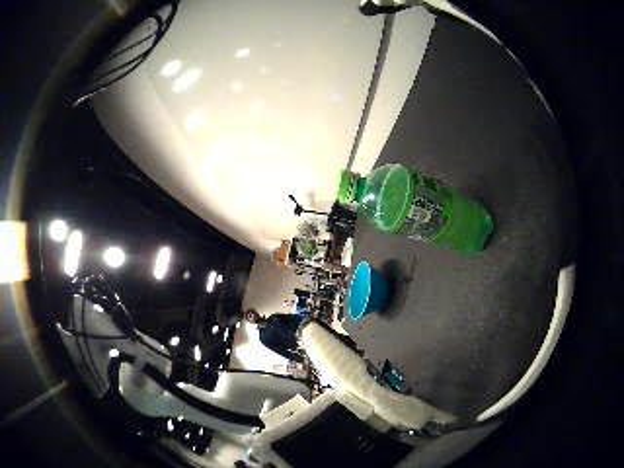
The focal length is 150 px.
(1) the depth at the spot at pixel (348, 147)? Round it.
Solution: ~0.7 m
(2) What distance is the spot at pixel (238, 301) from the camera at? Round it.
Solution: ~5.4 m
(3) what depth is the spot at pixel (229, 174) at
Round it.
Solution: ~1.3 m
